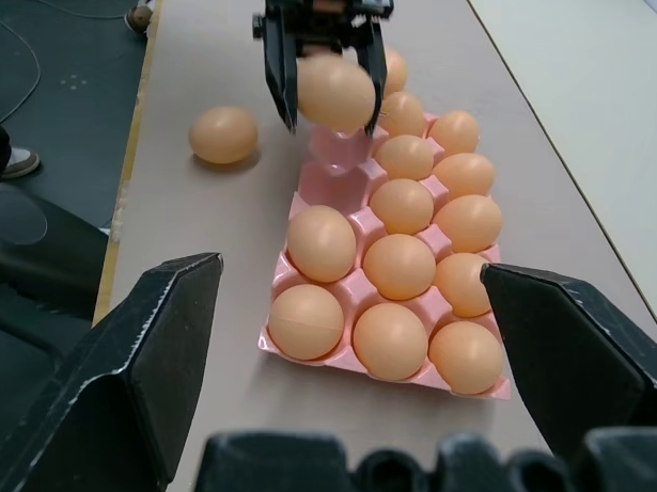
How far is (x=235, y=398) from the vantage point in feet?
0.709

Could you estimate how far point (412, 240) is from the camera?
0.244m

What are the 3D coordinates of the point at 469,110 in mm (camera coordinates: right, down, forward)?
(140, -135, 414)

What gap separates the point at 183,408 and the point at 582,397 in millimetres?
68

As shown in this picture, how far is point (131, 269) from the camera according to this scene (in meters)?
0.245

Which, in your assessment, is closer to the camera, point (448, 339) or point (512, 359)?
point (512, 359)

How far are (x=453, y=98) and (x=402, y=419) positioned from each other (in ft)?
1.050

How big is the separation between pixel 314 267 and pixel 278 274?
0.020m

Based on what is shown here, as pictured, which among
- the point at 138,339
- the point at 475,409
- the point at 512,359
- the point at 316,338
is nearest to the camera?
the point at 138,339

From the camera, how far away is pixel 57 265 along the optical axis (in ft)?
1.302

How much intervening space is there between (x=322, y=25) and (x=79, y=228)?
1.065ft

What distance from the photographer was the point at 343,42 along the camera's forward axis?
270 millimetres

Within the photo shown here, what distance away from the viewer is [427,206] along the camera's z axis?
0.264m

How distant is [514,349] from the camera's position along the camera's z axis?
3.52 inches

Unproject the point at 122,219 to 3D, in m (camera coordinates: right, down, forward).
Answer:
(-0.130, -0.017, 0.262)

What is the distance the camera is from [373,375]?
21.5 cm

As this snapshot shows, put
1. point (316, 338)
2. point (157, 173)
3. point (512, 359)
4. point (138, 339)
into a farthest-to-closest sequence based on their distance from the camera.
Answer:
point (157, 173) → point (316, 338) → point (512, 359) → point (138, 339)

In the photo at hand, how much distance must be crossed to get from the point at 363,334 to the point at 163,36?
0.335 m

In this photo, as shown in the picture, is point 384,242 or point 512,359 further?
point 384,242

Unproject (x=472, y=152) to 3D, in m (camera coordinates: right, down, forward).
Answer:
(0.115, -0.075, 0.334)

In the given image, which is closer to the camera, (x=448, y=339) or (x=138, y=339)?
(x=138, y=339)

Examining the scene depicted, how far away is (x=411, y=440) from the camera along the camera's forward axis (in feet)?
0.730

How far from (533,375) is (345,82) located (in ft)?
0.638
